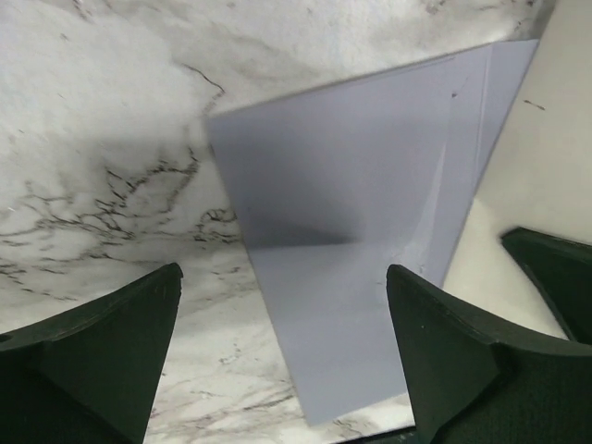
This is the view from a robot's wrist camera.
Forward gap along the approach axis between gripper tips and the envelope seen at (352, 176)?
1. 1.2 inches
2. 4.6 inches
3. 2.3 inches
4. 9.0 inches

1

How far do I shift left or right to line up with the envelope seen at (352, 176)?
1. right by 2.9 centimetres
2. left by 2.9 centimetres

1

